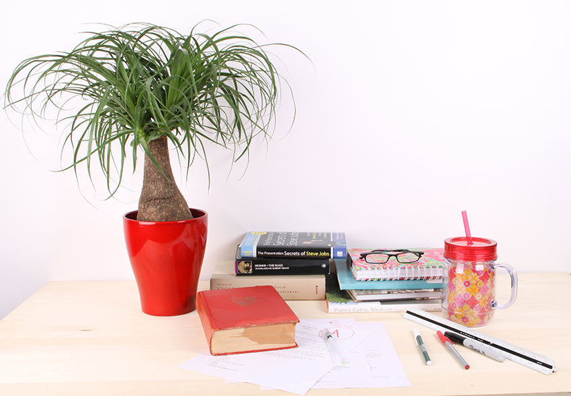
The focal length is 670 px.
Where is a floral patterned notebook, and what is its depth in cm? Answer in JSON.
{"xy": [397, 268], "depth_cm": 140.9}
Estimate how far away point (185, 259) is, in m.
1.351
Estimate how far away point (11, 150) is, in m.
1.554
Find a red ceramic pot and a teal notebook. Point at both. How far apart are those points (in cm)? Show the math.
Red ceramic pot: pixel (166, 261), depth ≈ 133.6 cm
Teal notebook: pixel (379, 284), depth ≈ 140.6 cm
Offset in the image plane ≈ 43.7 cm
Depth offset = 140.6 − 133.6 = 7.0 cm
Total distance = √(offset in the image plane² + depth offset²) = √(43.7² + 7.0²) = 44.3 cm
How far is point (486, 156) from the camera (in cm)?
160.8
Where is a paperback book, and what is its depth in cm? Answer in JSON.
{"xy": [279, 283], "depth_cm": 143.7}
